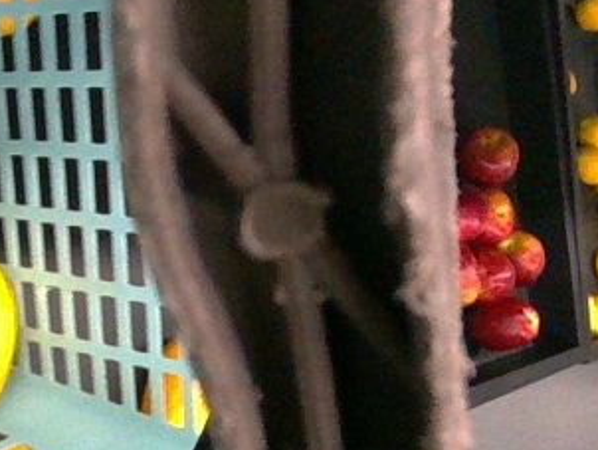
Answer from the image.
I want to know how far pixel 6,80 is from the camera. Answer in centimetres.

Maybe 29.5 cm.

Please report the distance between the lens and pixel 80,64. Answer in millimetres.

Roughly 273 mm from the viewpoint.

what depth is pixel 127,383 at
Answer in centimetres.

Somewhere near 28.7 cm.

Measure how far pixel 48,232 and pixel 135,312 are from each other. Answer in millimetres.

It's about 50 mm.

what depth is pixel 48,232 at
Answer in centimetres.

I'd estimate 30.5 cm.

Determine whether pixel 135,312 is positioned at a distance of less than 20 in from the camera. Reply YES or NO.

YES.

